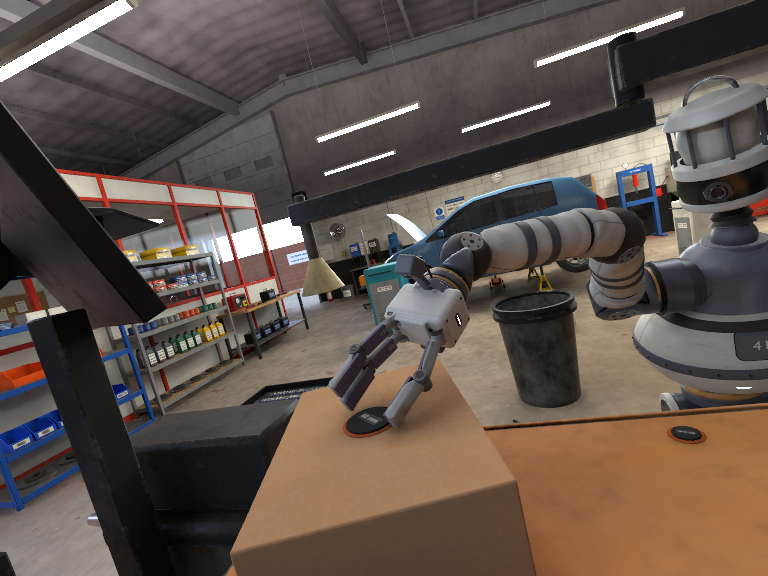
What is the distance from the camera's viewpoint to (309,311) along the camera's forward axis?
9.668 m

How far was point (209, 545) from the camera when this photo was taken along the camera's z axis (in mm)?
678

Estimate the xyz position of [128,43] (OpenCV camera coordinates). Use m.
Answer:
(-5.024, -4.808, 7.093)

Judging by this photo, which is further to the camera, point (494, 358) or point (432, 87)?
point (432, 87)

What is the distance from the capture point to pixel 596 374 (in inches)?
103.89

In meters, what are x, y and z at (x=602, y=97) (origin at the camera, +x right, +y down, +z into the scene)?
(5.040, -4.394, 8.320)

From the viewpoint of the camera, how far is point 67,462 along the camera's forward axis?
312.1 centimetres

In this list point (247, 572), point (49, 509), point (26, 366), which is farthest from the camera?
point (26, 366)

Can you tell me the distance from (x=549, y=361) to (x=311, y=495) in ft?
7.542

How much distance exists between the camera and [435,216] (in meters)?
9.743

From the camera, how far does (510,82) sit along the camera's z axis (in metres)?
8.736

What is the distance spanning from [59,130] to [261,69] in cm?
513.1

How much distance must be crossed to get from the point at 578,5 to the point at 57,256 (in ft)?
35.278

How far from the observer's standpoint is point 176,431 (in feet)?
2.546

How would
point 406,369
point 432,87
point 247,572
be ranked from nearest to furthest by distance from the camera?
point 247,572 < point 406,369 < point 432,87

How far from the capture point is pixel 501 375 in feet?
9.845

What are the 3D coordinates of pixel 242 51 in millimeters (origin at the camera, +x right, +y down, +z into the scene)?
(-3317, -5543, 8454)

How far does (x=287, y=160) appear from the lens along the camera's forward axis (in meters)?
10.530

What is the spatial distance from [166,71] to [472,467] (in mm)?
10427

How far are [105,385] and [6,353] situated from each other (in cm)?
384.7

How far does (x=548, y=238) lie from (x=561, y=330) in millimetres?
1996

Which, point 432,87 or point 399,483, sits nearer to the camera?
point 399,483

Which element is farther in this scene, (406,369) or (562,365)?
(562,365)
